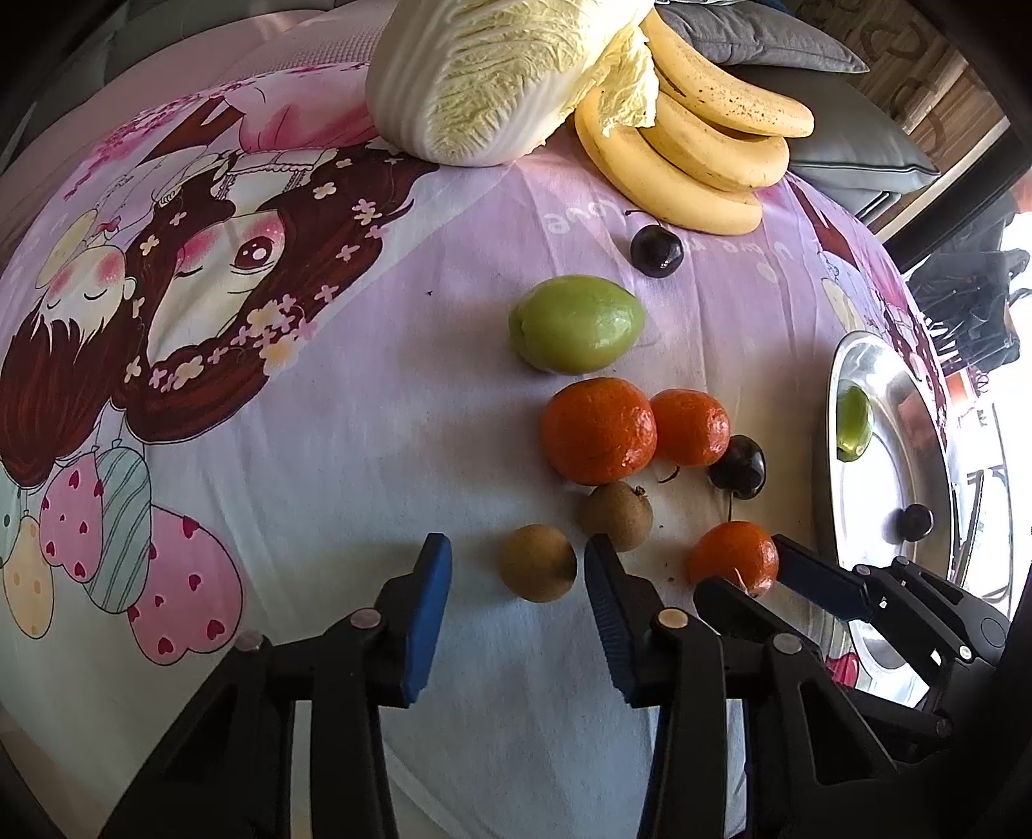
Input: In the camera's frame, what displacement brings the dark cherry at pixel (657, 252) to where the small brown round fruit at pixel (539, 560) is? Give left/right, up/down and forward/back.
(A) 0.064 meters to the right, 0.132 meters up and 0.054 meters back
(B) 0.064 meters to the left, 0.132 meters up and 0.054 meters back
(C) 0.064 meters to the right, 0.132 meters down and 0.054 meters back
(D) 0.064 meters to the left, 0.132 meters down and 0.054 meters back
Output: D
Input: Is the small brown round fruit at pixel (539, 560) small enough across to fit between gripper fingers set to 0.01 meters?
(A) Yes
(B) No
Output: B
